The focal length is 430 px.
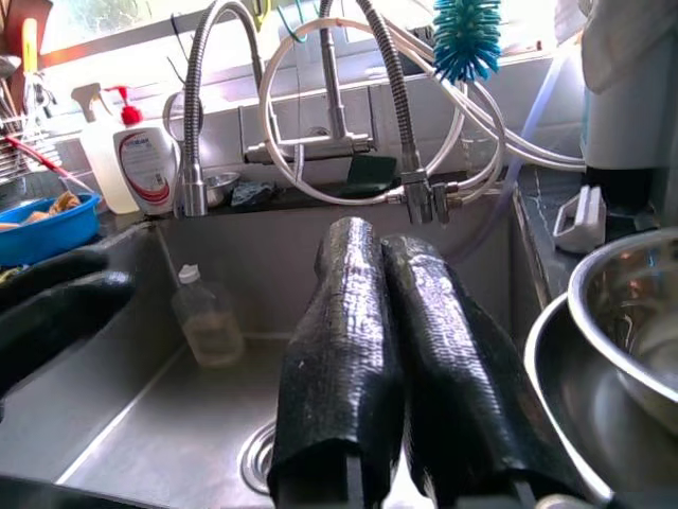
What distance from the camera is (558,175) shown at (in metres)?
0.460

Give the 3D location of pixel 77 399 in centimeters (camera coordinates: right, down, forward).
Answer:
(-33.3, 20.0, 53.4)

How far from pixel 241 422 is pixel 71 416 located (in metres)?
0.208

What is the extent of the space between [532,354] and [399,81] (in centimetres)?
28.2

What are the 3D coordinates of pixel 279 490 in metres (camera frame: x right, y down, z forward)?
(-0.009, 0.036, 0.060)

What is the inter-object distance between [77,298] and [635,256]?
0.260 m

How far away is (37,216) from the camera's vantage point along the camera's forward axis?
59.6 centimetres

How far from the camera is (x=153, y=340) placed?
0.652 metres

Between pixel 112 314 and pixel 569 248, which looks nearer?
pixel 112 314

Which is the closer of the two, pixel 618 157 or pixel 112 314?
pixel 112 314

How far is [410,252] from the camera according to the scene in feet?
0.268

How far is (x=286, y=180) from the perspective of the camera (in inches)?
24.72

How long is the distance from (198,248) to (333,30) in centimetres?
37.7

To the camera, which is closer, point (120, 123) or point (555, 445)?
point (555, 445)

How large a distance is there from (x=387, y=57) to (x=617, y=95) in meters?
0.196

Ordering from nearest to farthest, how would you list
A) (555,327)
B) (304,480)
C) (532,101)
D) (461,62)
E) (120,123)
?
(304,480) → (555,327) → (461,62) → (532,101) → (120,123)

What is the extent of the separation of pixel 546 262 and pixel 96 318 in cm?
29.0

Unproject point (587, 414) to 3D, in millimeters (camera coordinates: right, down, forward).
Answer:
(104, 72, 177)

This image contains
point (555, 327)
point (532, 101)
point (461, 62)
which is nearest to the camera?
point (555, 327)

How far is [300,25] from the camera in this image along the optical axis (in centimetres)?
50.4

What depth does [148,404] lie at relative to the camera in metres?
0.612

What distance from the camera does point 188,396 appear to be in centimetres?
61.9

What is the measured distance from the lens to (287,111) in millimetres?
597
